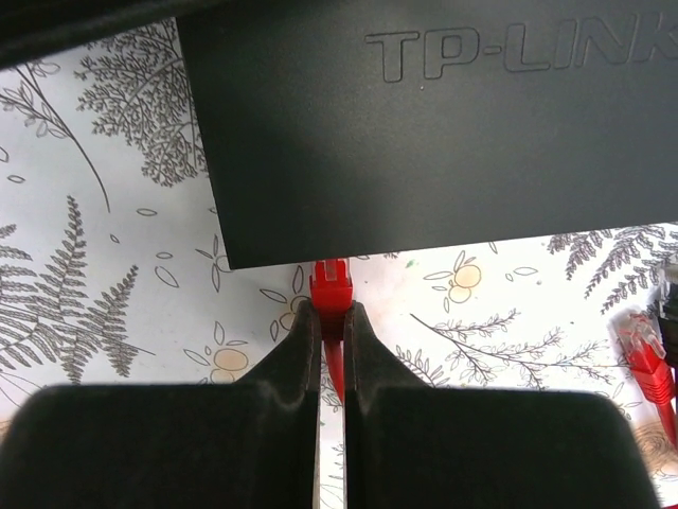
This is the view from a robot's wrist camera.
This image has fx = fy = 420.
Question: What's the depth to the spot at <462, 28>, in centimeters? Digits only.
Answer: 9.0

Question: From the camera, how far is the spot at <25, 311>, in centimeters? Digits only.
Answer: 14.2

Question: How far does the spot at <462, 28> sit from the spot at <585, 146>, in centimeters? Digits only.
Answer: 4.4

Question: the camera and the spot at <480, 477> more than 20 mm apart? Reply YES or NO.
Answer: YES

